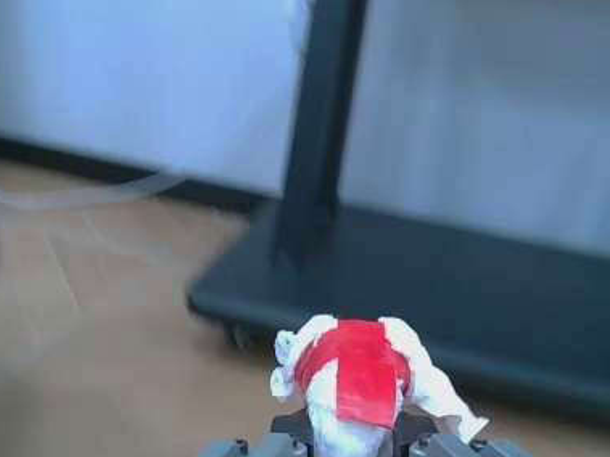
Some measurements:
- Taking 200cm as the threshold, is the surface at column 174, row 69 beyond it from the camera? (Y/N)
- N
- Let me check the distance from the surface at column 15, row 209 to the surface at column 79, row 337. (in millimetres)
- I get 435mm.
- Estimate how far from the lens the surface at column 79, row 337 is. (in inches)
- It's 29.3in away.
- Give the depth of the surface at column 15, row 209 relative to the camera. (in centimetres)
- 108.3cm from the camera.
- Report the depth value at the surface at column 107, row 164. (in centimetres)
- Roughly 122.1cm from the viewpoint.
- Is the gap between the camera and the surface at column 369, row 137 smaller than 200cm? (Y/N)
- Y
